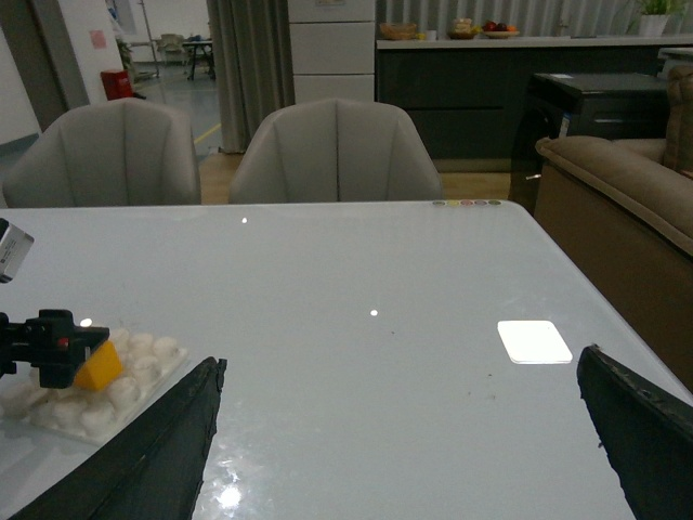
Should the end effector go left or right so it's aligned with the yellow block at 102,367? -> left
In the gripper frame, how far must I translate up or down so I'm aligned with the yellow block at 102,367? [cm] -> down: 21.3
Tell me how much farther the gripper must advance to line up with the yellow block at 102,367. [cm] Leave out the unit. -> 22.1
